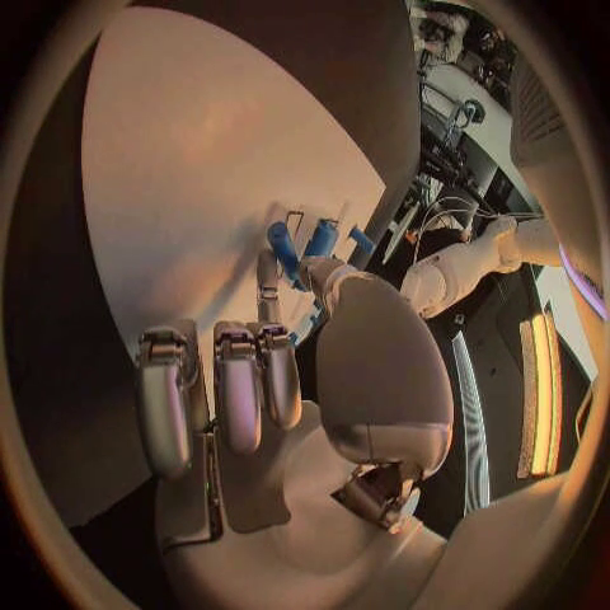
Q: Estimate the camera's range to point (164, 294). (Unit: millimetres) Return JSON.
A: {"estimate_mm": 87}
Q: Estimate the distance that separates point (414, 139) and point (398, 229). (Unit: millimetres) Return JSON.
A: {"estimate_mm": 1366}
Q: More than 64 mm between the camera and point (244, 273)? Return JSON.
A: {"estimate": true}
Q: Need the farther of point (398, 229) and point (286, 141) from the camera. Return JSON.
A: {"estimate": "point (398, 229)"}
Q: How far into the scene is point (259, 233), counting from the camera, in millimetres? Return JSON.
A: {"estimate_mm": 126}
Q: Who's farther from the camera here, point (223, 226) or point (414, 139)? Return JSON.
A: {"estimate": "point (414, 139)"}
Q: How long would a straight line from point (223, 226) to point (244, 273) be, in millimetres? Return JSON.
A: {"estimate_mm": 46}
